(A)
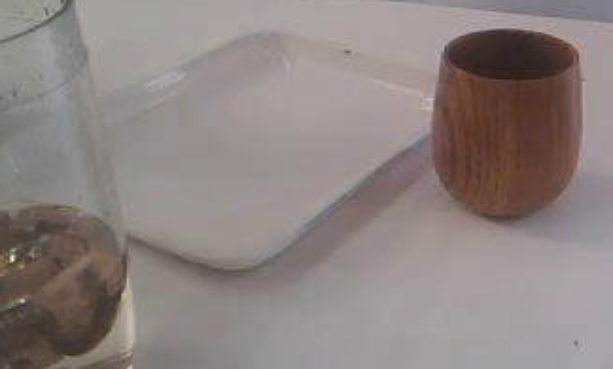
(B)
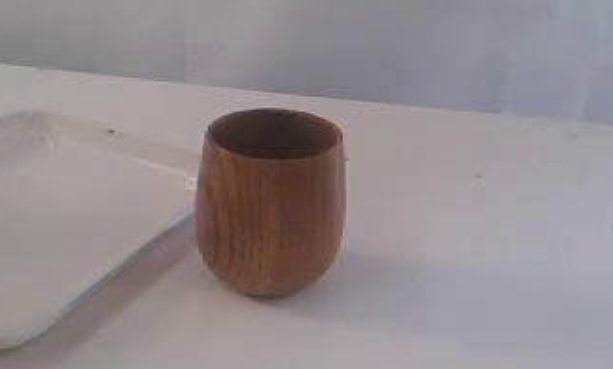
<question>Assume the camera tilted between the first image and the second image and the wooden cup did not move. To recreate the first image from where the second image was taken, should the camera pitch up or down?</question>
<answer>down</answer>
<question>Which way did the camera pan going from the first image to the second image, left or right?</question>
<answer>right</answer>
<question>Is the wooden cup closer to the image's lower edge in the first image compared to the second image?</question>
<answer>no</answer>
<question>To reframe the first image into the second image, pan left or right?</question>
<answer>right</answer>
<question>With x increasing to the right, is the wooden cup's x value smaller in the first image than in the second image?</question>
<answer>no</answer>
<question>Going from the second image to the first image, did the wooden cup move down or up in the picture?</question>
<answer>up</answer>
